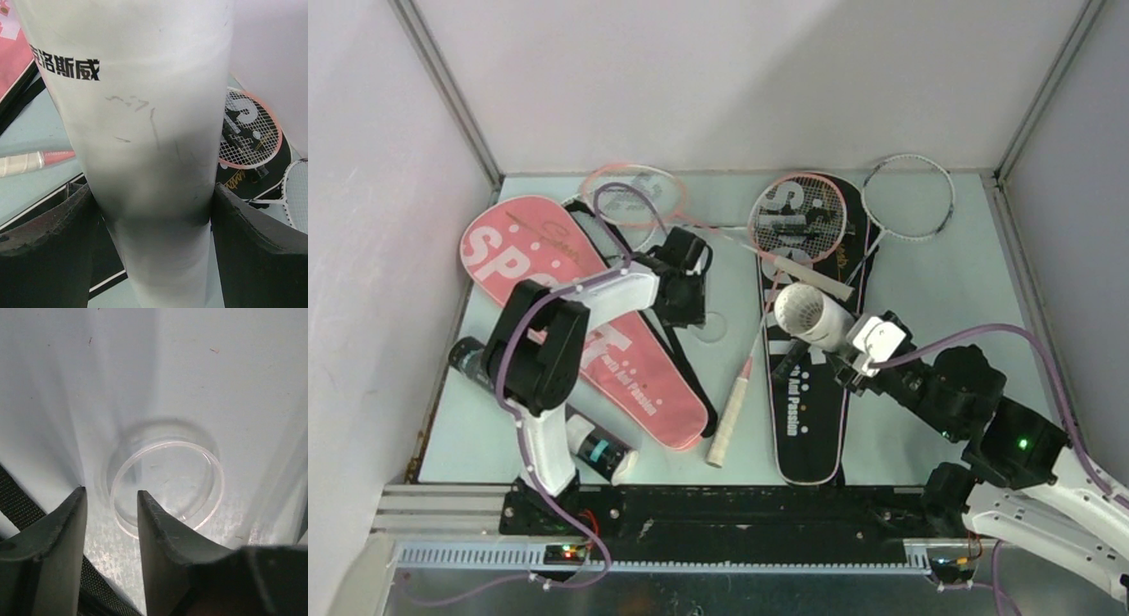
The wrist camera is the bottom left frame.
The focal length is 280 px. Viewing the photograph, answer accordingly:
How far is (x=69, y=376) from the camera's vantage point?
0.396 feet

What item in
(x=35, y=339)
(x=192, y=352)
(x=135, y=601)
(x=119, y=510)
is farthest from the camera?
(x=135, y=601)

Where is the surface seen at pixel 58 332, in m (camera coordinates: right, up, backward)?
(-0.040, 0.055, -0.111)

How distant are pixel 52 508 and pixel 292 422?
0.142 metres

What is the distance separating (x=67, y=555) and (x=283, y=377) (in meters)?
0.136

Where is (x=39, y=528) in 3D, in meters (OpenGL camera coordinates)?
(-0.038, -0.022, -0.087)

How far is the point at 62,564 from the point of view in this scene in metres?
0.079

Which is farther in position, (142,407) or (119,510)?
(119,510)

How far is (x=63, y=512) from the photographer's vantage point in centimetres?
10.3

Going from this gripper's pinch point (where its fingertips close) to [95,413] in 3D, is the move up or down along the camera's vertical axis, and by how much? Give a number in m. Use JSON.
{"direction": "up", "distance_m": 0.042}

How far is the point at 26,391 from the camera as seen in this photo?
0.118m

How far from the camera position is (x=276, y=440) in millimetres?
169

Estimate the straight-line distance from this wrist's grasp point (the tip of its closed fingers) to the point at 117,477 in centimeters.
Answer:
1.1

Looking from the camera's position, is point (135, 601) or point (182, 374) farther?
point (135, 601)

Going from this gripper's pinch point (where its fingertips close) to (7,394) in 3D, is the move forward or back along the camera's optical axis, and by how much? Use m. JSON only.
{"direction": "back", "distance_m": 0.032}

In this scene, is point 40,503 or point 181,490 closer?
point 40,503

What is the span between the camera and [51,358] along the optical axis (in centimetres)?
11.5

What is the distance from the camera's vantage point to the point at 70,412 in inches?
5.03

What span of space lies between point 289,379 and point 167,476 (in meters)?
0.081

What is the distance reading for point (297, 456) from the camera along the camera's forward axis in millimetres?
178

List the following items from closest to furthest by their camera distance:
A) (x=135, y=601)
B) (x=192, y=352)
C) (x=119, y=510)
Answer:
(x=192, y=352) < (x=119, y=510) < (x=135, y=601)

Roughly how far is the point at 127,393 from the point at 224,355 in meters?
0.050

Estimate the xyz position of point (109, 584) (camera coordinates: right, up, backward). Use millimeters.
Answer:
(-31, -84, -187)

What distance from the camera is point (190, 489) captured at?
0.555ft

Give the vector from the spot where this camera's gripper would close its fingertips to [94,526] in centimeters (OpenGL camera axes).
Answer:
(-1.1, -2.0, -1.4)

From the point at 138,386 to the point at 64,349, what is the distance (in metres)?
0.037

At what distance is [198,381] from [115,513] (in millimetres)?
85
